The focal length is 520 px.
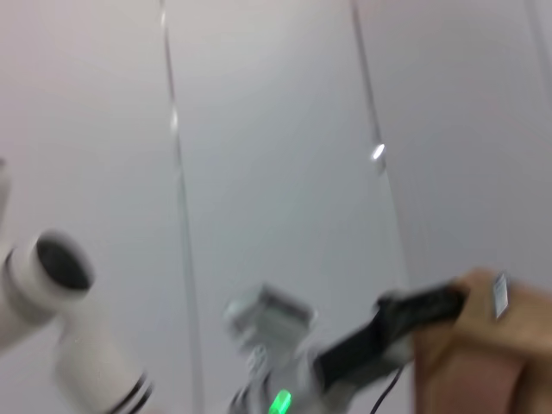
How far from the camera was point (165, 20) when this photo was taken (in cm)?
97.9

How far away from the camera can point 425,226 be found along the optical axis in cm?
93.8

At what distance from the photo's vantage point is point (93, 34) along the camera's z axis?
0.928 meters

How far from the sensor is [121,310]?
83.2 centimetres

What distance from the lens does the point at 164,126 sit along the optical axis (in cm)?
92.4

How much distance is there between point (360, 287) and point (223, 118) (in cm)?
39.9

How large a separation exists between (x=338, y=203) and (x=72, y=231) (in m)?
0.466

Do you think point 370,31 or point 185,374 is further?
point 370,31

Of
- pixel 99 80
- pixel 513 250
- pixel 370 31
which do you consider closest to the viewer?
pixel 513 250

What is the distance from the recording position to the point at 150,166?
0.899 m

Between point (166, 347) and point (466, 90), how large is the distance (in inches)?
24.97

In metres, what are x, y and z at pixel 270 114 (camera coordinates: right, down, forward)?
(-0.022, -0.179, 0.992)

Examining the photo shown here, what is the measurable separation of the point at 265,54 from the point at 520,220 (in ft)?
1.831

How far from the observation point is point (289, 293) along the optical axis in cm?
91.4

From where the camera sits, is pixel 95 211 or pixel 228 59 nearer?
pixel 95 211

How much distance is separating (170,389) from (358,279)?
37.5cm

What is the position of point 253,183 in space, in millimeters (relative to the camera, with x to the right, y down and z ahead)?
(-52, -45, 946)

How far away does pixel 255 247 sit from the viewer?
91.8cm

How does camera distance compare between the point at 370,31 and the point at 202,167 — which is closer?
the point at 202,167

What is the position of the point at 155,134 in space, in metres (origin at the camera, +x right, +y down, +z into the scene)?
(-0.221, -0.130, 0.916)

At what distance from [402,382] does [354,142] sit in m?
0.455

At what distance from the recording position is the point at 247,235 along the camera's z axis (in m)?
0.918

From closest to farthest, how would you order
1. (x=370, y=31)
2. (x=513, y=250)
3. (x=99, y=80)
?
(x=513, y=250)
(x=99, y=80)
(x=370, y=31)
